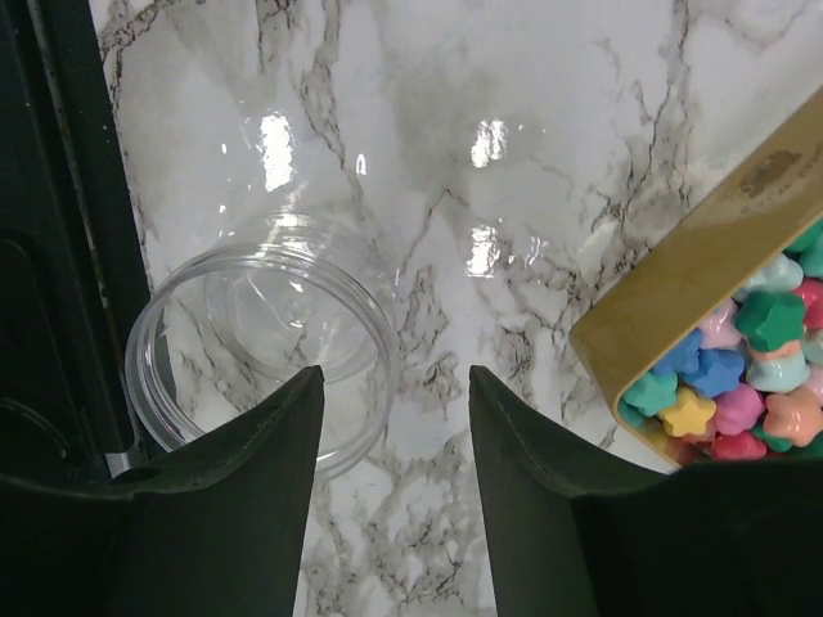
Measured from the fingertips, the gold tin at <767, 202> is 14 centimeters away.
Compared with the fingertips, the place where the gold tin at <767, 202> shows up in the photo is higher.
